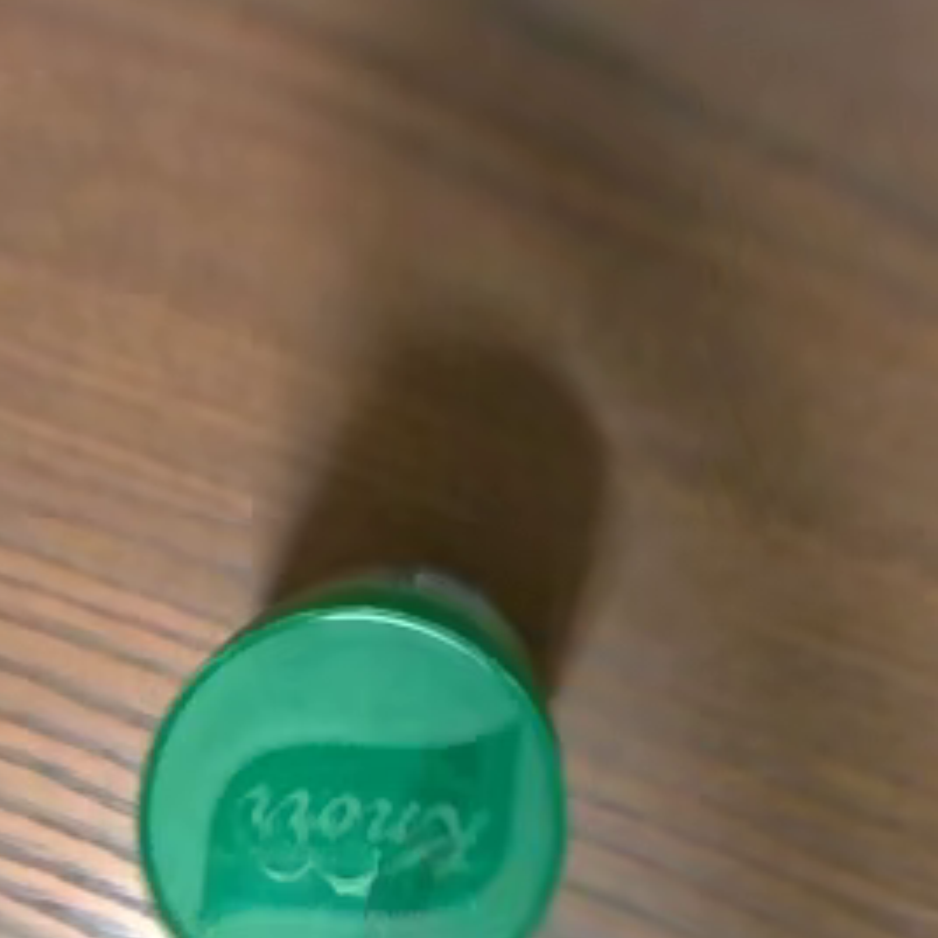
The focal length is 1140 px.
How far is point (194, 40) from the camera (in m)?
0.260
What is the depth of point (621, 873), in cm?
25.9
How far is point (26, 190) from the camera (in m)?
0.259
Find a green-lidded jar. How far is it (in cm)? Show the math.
Pixel: (355, 806)
Edges: (147, 875), (554, 748)
Size in pixels = √((554 − 147)² + (875 − 748)²) = 426 px
Physical size ≈ 6.6 cm
Distance from the camera = focal length × physical size ÷ size in pixels = 1140 × 6.6 ÷ 426 = 17.7 cm
